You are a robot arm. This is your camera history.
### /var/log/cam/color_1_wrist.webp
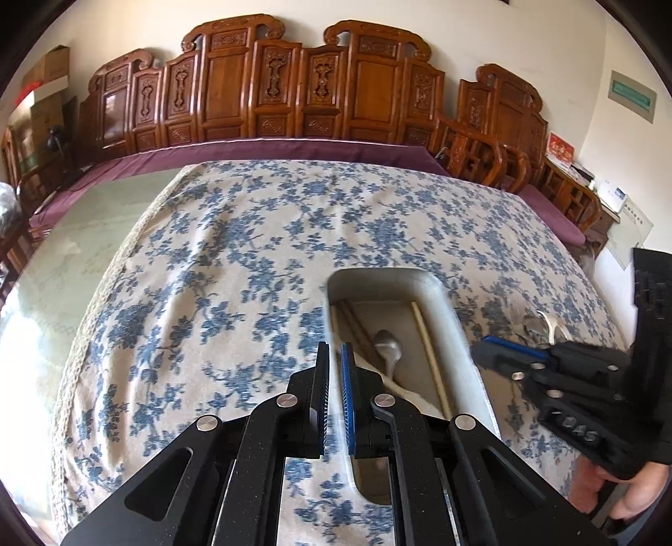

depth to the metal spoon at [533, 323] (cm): 30
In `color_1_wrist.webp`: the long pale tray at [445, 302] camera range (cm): 24
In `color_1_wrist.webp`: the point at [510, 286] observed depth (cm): 35
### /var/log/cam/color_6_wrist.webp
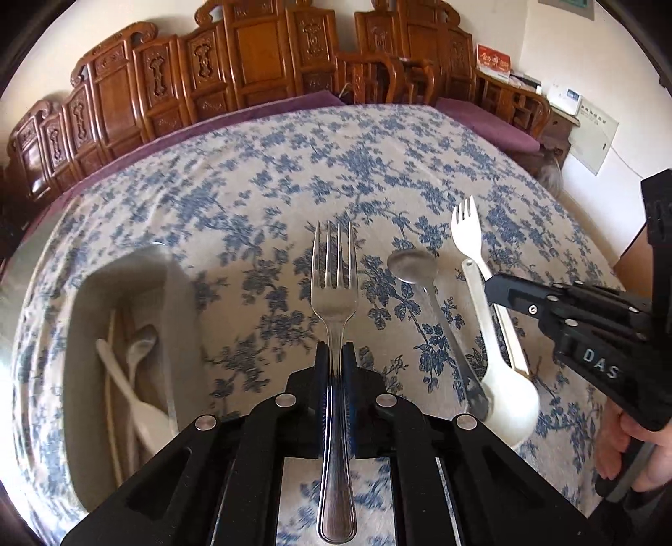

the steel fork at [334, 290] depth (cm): 15
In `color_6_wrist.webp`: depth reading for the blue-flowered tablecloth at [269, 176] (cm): 31
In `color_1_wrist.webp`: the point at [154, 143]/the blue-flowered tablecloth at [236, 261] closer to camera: blue-flowered tablecloth at [236, 261]
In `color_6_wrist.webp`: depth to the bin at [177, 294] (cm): 16
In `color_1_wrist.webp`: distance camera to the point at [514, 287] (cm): 35
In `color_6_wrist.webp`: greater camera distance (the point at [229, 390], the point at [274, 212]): point at [274, 212]
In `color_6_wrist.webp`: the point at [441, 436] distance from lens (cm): 7
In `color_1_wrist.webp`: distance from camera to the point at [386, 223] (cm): 41
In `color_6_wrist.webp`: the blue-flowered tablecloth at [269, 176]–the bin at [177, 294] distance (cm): 22
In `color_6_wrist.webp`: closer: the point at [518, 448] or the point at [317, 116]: point at [518, 448]
